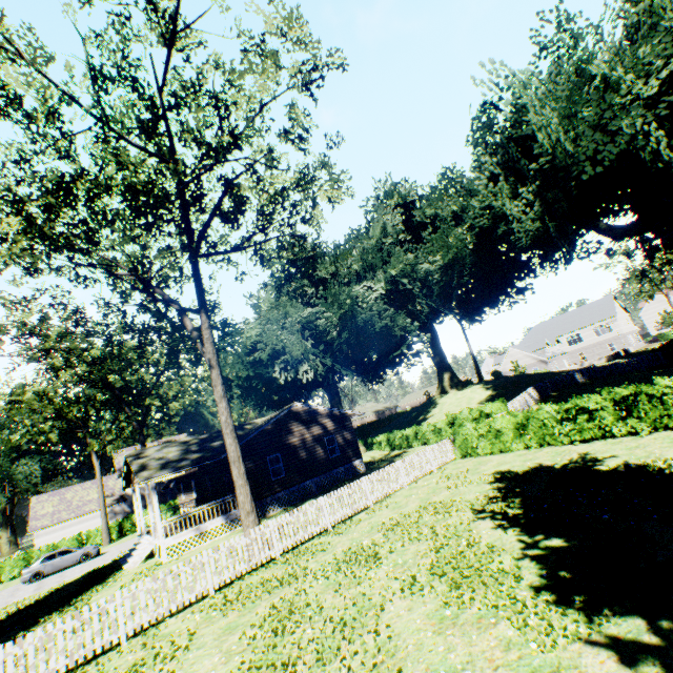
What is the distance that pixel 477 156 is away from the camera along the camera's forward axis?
95.8 ft

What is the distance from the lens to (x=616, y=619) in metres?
5.06

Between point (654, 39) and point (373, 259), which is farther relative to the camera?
point (373, 259)

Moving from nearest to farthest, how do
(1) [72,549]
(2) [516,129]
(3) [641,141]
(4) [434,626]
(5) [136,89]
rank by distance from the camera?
(4) [434,626], (5) [136,89], (3) [641,141], (2) [516,129], (1) [72,549]

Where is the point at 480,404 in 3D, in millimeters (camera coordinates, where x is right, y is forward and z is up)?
(15343, 35969, -7250)

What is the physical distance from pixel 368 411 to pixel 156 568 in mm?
61418

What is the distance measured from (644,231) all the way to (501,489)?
23.0m

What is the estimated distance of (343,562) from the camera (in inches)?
410

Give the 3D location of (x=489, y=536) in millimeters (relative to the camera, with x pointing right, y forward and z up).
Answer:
(4124, 9070, -5400)

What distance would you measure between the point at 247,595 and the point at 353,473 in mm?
17531

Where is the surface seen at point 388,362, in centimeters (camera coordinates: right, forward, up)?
(561, 3625, -278)

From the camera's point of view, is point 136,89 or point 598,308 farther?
point 598,308

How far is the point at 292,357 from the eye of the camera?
31422 millimetres

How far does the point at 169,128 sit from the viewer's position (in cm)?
1288

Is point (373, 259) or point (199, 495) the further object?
point (373, 259)

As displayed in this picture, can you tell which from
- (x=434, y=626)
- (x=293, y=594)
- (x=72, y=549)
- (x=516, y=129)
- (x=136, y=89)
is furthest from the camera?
(x=72, y=549)

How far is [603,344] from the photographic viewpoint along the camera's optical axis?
63750mm

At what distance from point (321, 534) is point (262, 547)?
8.82 ft

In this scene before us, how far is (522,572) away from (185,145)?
18070mm

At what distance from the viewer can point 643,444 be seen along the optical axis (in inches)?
492

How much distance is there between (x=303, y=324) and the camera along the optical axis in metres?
37.0

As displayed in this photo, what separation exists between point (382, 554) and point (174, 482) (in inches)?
1884

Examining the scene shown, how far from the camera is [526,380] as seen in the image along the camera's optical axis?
39.5 meters
